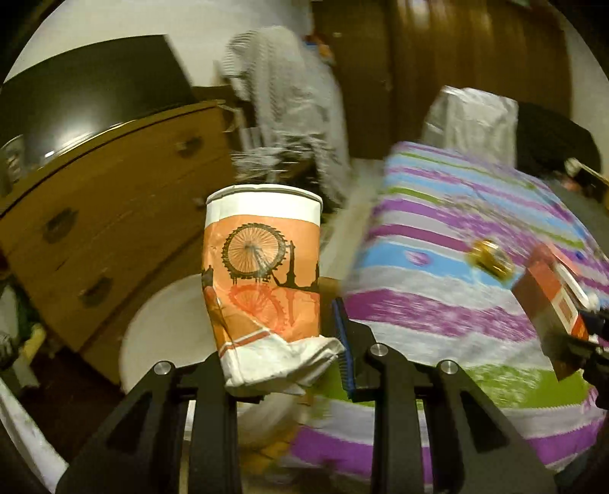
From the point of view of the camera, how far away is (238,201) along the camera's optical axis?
8.5 cm

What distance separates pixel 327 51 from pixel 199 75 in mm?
1629

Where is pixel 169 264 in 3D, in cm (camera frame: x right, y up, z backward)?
(-41.2, -3.9, -61.3)

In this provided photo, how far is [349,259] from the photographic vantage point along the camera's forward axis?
116.8 cm

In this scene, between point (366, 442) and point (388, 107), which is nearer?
point (366, 442)

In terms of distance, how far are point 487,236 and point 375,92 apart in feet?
7.591

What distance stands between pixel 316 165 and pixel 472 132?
44.83 inches

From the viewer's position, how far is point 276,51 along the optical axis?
97.0 cm

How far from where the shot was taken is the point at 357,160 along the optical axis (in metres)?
2.445

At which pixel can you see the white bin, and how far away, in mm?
[168,334], 324 mm

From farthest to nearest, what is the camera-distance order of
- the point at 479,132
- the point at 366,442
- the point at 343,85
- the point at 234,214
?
the point at 343,85 > the point at 479,132 > the point at 366,442 > the point at 234,214

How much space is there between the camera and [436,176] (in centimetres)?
70.8

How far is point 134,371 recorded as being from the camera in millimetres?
224

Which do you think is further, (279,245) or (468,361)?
(468,361)

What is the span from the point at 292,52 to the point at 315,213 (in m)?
1.482

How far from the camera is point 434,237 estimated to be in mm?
419

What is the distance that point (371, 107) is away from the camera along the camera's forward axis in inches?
82.65

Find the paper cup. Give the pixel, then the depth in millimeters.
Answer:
(263, 289), 73 millimeters

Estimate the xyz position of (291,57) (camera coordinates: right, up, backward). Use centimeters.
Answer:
(-9.0, 113.8, -101.6)
